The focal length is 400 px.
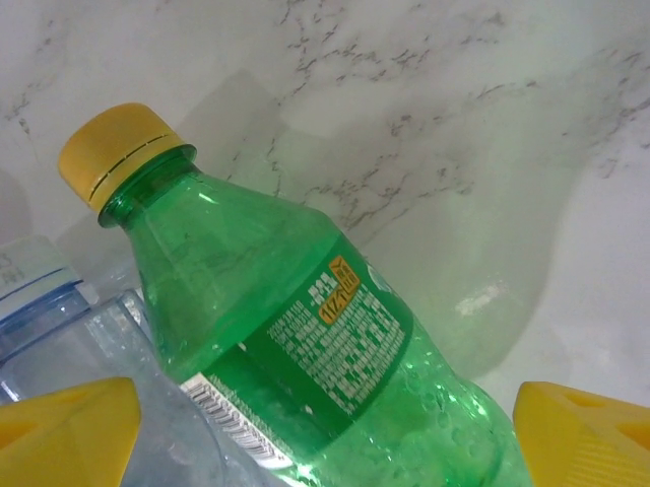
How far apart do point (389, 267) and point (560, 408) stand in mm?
75

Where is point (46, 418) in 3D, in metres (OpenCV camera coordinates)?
(-0.049, 0.030, 0.070)

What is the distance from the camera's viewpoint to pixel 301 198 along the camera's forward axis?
5.53 inches

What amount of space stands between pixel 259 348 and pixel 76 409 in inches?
1.39

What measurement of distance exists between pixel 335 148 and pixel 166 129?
0.057 m

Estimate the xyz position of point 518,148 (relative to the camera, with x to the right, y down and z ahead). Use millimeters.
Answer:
(66, -33, 135)

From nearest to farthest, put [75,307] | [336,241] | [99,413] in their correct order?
[99,413]
[336,241]
[75,307]

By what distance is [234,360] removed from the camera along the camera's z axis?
8.4 cm

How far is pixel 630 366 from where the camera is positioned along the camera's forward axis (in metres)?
0.150

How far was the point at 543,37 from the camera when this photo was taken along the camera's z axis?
12.7 centimetres

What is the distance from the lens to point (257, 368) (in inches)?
3.34

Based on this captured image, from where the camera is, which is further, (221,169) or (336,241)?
(221,169)

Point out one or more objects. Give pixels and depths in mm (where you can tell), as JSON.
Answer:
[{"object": "green bottle", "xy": [304, 345], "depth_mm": 88}, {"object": "clear bottle", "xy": [91, 335]}, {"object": "yellow cap", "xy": [117, 148], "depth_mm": 93}]

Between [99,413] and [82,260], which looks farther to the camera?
[82,260]

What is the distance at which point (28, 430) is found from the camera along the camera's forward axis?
6.9 cm

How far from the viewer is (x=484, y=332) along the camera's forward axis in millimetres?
149

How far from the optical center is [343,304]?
0.309 ft

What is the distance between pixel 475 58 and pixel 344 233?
72mm
